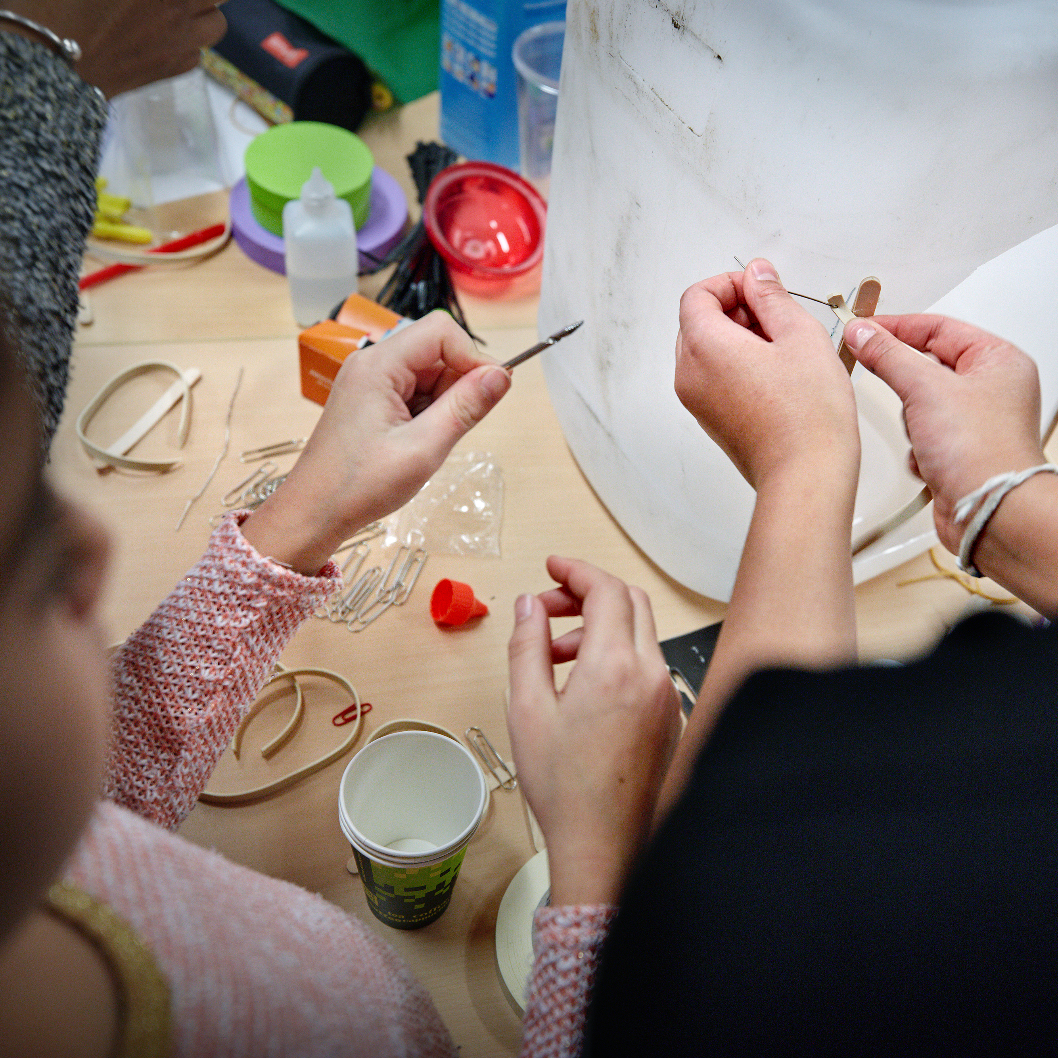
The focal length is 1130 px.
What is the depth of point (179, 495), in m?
0.704
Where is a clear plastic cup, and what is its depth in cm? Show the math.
Pixel: (165, 150)
Edge pixels: (159, 234), (170, 78)
Size in pixels = √((170 - 159)² + (234 - 78)²) = 156 px
Real size ≈ 12.2 cm
Distance = focal length × real size / size in pixels = 1130 × 12.2 / 156 = 88.4 cm
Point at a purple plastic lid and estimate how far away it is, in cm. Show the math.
Pixel: (365, 240)
Edge pixels: (234, 234), (408, 218)
Size in pixels = √((408 - 234)² + (234 - 218)²) = 175 px
Real size ≈ 13.4 cm
Distance = focal length × real size / size in pixels = 1130 × 13.4 / 175 = 86.5 cm
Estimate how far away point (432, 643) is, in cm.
66.2
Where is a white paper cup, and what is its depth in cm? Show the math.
Pixel: (411, 822)
Edge pixels: (402, 928), (418, 732)
Size in pixels = √((418 - 402)² + (928 - 732)²) = 197 px
Real size ≈ 9.6 cm
Distance = focal length × real size / size in pixels = 1130 × 9.6 / 197 = 55.1 cm
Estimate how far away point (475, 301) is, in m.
0.859
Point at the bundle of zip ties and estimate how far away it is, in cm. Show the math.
Pixel: (419, 253)
Edge pixels: (419, 318), (426, 143)
Size in pixels = √((426 - 419)² + (318 - 143)²) = 175 px
Real size ≈ 12.9 cm
Distance = focal length × real size / size in pixels = 1130 × 12.9 / 175 = 83.3 cm
